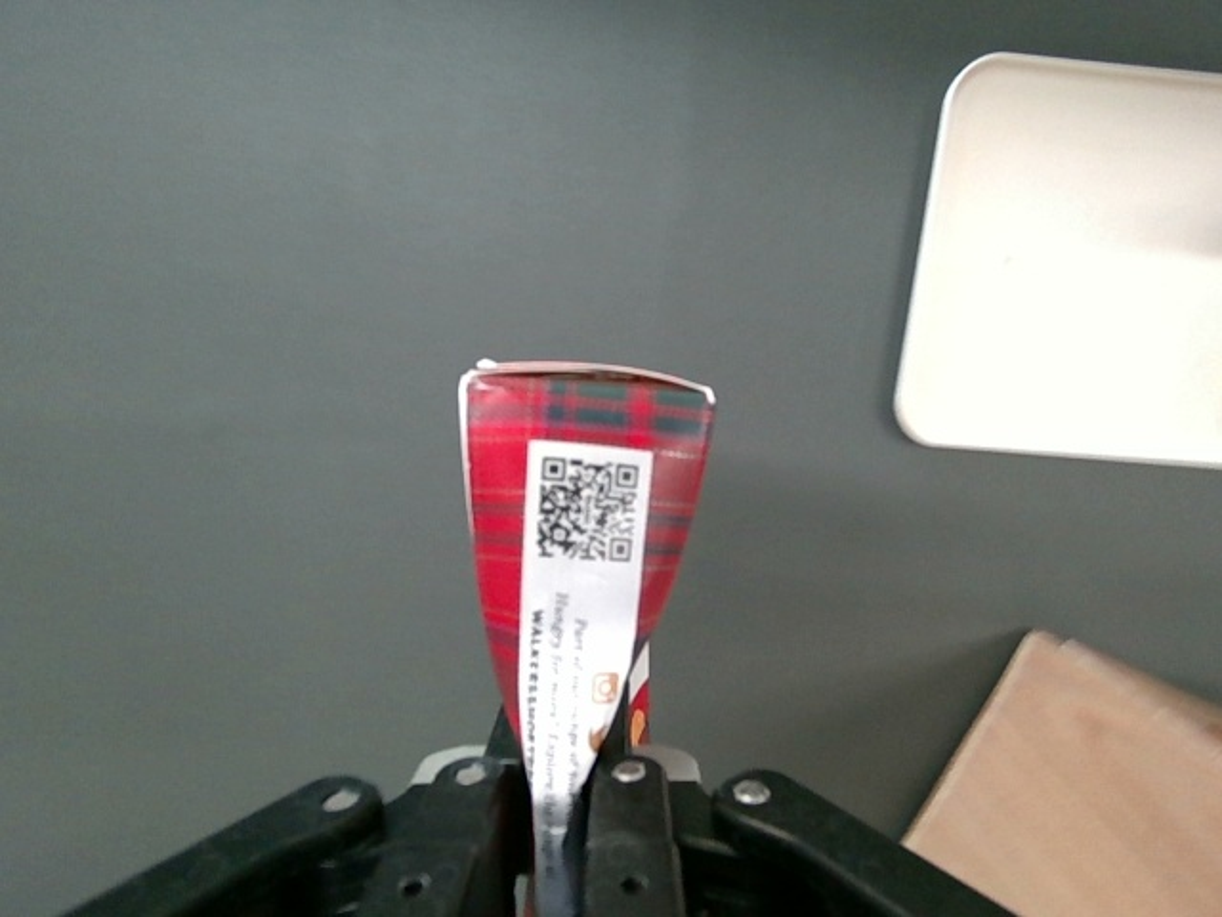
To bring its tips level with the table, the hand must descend 39 centimeters.
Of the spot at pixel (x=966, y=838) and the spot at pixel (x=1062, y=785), the spot at pixel (x=966, y=838) is lower.
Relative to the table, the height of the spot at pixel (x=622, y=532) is 42 centimeters.
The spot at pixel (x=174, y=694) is 0 centimeters above the table.
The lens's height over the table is 53 centimeters.
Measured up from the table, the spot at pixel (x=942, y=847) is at 6 centimeters.
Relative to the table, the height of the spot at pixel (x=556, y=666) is 43 centimeters.
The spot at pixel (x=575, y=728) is 43 centimeters above the table.
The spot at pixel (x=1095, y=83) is 0 centimeters above the table.
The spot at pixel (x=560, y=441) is 42 centimeters above the table.
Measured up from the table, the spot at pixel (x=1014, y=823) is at 10 centimeters.
